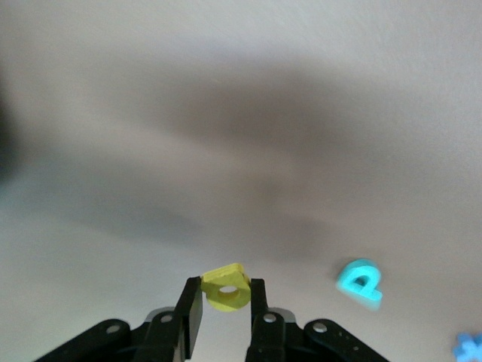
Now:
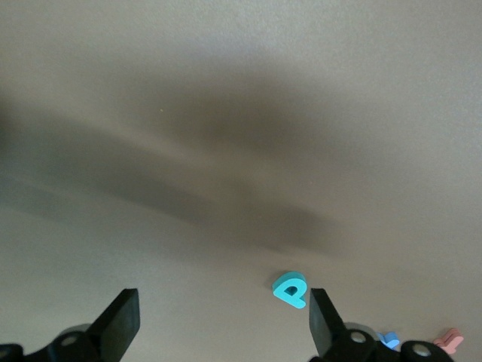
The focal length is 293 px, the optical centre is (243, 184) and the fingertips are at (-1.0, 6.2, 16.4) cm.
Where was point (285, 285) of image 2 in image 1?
[354, 275]
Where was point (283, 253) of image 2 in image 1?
[345, 238]
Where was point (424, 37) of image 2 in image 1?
out of view
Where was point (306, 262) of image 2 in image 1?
[376, 247]
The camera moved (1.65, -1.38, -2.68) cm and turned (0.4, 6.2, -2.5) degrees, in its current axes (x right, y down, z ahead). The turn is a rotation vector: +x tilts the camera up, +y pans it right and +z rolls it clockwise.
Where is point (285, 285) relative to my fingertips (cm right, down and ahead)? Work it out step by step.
Same point in image 1: (354, 275)
Lens distortion: small
Without the rotation = (354, 275) rotated by (-0.4, -6.2, 2.5) degrees = (315, 278)
Parallax in x = 315 - 285 = 30 px
Pixels from centre = 315 - 243 = 72 px
Depth = (focal length * move right - pixels from centre * move ahead) / parallax = (293 * 1.65 - 72 * (-2.68)) / 30 = (483.45 - (-192.96)) / 30 = 676.41 / 30 = 22.5 cm
Right of the camera = (x - centre x) * depth / focal length = (285 - 243) * 22.5 / 293 = 3.2 cm
Down from the camera = (y - centre y) * depth / focal length = (285 - 184) * 22.5 / 293 = 7.8 cm
Offset = (right, down, depth) - fingertips = (3.2, 7.8, 22.5) - (-1.0, 6.2, 16.4) = (4.2, 1.6, 6.1) cm
Is that point where the fingertips would close? no
